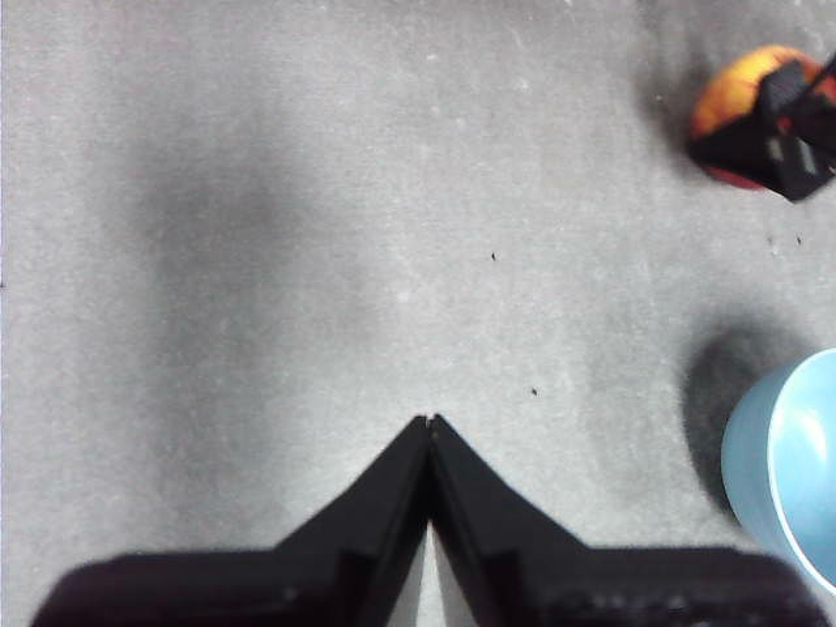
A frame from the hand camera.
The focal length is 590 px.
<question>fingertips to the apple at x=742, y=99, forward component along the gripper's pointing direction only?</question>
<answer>23.4 cm</answer>
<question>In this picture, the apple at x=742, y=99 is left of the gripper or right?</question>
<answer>right</answer>
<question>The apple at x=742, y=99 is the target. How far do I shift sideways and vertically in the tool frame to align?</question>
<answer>right: 16.7 cm / up: 6.7 cm</answer>
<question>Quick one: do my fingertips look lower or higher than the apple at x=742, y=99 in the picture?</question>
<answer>lower</answer>
